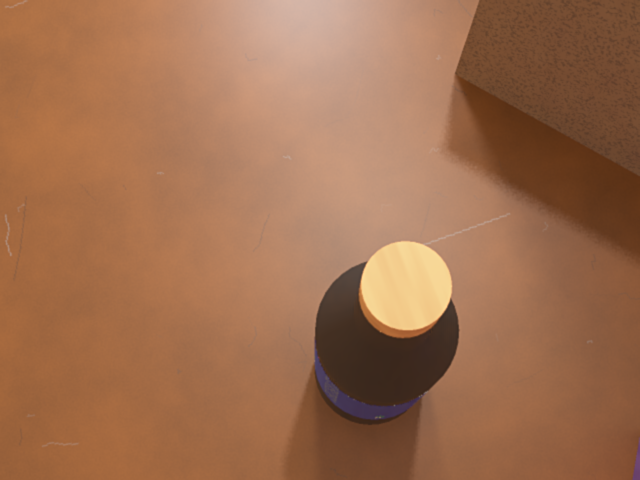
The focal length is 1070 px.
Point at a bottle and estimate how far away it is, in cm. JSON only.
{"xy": [385, 333], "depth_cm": 36.7}
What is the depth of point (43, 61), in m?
0.62
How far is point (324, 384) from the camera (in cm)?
50.5
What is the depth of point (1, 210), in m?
0.60
